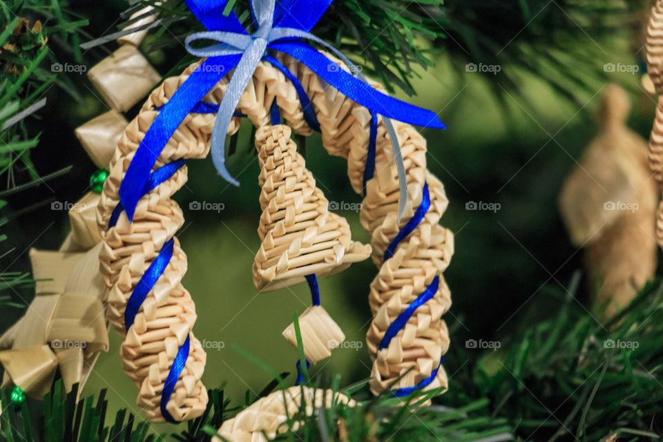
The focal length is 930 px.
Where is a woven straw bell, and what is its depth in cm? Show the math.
Pixel: (295, 218)
Edge pixels: (269, 126), (312, 273)
Span in the image = √((312 − 269)² + (273 − 126)²) = 153 px
Real span ≈ 4.2 cm
Distance = focal length × real span / span in the image = 930 × 4.2 / 153 = 25.5 cm
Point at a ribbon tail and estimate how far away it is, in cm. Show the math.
Pixel: (232, 105)
Edge pixels: (217, 170), (253, 40)
Span in the image = √((253 − 217)² + (170 − 40)²) = 135 px
Real span ≈ 3.6 cm
Distance = focal length × real span / span in the image = 930 × 3.6 / 135 = 24.8 cm
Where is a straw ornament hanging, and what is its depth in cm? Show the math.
Pixel: (393, 241)
Edge pixels: (340, 61), (431, 387)
Span in the image = √((431 − 340)² + (387 − 61)²) = 338 px
Real span ≈ 9.8 cm
Distance = focal length × real span / span in the image = 930 × 9.8 / 338 = 27.0 cm
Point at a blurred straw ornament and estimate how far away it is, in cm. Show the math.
Pixel: (613, 206)
Edge pixels: (609, 86), (615, 310)
Span in the image = √((615 − 609)² + (310 − 86)²) = 224 px
Real span ≈ 7.9 cm
Distance = focal length × real span / span in the image = 930 × 7.9 / 224 = 32.8 cm
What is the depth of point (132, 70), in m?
0.275
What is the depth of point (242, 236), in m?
0.340
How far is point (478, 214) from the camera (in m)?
0.340
